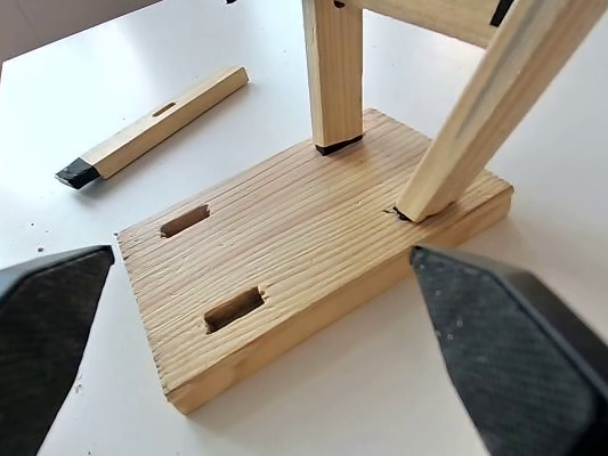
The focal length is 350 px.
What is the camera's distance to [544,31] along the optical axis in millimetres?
129

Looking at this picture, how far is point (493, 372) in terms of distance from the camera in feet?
0.220

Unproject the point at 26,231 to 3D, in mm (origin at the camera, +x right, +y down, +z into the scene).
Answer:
(-250, 4, 294)

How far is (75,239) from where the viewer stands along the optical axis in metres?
0.280

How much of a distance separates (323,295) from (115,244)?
0.185 meters

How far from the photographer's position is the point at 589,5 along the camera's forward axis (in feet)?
0.402

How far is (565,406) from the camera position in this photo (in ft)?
0.171

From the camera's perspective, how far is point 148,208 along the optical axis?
295 millimetres

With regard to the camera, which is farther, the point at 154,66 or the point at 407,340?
the point at 154,66

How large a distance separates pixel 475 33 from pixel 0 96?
2.234ft

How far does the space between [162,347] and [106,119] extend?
348mm

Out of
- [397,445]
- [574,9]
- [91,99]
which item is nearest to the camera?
[574,9]

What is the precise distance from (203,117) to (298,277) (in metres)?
0.264

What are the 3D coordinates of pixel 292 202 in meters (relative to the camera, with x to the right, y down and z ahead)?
(-0.008, -0.018, 0.239)

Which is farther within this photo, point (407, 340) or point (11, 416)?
point (407, 340)

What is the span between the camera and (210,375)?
0.564ft

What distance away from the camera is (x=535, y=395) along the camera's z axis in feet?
0.189

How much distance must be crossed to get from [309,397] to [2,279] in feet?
0.504

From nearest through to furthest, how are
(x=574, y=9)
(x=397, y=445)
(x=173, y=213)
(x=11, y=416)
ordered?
(x=11, y=416)
(x=574, y=9)
(x=397, y=445)
(x=173, y=213)

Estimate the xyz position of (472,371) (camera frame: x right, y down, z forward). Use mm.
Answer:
(34, 29, 73)

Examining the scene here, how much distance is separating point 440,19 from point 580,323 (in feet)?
0.516

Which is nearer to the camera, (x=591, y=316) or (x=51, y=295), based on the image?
(x=51, y=295)

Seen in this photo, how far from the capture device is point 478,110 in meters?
0.156
